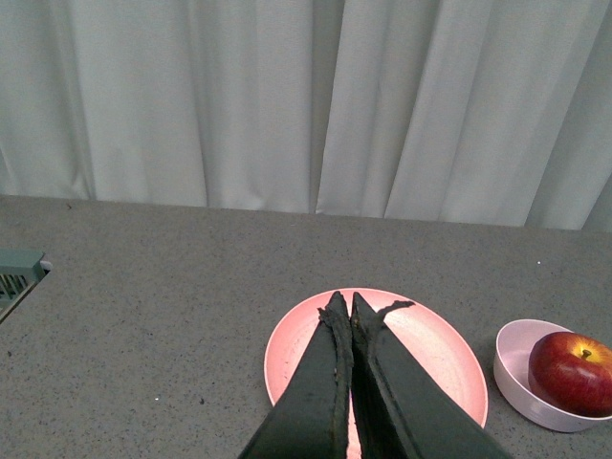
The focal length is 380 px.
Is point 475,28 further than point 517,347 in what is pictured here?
Yes

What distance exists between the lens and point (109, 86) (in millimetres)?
593

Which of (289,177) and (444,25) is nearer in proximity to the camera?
(444,25)

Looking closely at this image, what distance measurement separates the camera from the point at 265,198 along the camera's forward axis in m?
0.697

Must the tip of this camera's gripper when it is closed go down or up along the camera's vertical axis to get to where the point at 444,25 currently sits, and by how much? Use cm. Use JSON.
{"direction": "up", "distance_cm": 30.9}

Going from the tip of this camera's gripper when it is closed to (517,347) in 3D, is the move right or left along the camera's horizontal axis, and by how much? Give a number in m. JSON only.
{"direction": "right", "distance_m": 0.242}

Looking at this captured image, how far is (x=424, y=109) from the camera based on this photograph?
0.585m

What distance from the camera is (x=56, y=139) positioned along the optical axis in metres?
0.651

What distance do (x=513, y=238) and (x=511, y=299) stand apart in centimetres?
18.4

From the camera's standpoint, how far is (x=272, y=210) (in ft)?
2.332

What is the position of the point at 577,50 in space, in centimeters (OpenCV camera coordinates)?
(39.5, -26.9, 54.9)

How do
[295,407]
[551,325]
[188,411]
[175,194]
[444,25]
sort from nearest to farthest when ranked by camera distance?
[295,407]
[188,411]
[551,325]
[444,25]
[175,194]

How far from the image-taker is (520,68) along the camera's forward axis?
0.561 m

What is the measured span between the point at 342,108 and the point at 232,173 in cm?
22.5

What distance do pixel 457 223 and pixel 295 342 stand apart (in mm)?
434

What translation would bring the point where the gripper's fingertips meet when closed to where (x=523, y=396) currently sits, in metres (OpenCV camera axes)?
(0.205, 0.140, 0.270)

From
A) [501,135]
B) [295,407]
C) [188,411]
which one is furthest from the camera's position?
[501,135]

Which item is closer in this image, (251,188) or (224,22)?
(224,22)

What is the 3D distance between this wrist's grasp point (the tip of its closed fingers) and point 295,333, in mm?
355

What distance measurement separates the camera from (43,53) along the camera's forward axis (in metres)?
0.582

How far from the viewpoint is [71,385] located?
1.278 feet

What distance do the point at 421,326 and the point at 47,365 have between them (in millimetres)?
423

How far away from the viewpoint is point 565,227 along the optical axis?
2.359 ft

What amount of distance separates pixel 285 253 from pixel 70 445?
0.356m

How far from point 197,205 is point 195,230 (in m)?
0.088

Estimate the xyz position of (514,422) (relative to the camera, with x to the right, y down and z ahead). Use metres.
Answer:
(0.213, 0.190, 0.385)

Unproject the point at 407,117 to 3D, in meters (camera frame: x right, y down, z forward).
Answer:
(0.165, -0.190, 0.613)
